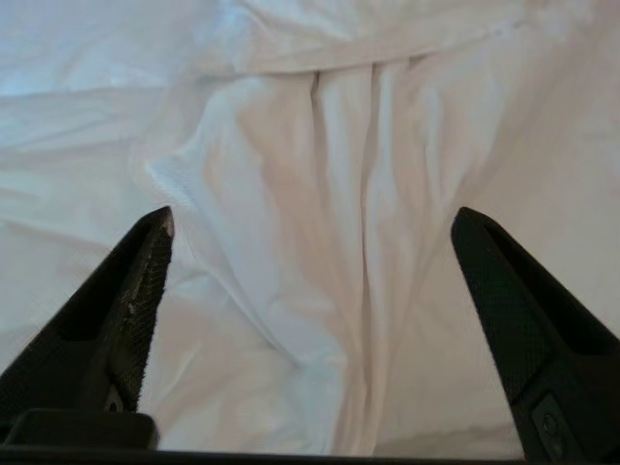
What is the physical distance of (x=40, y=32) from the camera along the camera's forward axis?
1.487ft

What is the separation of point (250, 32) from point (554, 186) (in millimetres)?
372

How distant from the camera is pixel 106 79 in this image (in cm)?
42.8

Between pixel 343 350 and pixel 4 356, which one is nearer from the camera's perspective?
pixel 4 356

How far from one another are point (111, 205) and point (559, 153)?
49.4cm

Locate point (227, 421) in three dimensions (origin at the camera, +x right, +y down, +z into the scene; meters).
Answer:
(-0.066, 0.150, 0.324)

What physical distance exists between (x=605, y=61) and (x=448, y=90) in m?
0.349

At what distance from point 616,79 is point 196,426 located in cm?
67.3

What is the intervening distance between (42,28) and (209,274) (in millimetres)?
379

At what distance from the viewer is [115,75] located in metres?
0.432

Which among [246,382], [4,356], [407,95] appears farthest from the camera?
[407,95]

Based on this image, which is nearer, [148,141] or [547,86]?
[148,141]

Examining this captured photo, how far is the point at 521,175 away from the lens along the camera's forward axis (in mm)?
481

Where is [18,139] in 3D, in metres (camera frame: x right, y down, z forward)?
(-0.276, -0.089, 0.372)

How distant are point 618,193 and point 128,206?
0.522 metres

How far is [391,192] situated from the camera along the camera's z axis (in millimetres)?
363

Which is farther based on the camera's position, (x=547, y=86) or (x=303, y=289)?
(x=547, y=86)

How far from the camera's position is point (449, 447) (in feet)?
1.268

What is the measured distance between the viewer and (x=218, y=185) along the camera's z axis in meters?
0.309

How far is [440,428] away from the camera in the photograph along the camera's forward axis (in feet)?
1.232

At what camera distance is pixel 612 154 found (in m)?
0.522

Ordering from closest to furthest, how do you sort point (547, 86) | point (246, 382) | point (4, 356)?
point (4, 356), point (246, 382), point (547, 86)

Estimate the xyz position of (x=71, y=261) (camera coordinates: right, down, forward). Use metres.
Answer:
(-0.190, 0.023, 0.317)
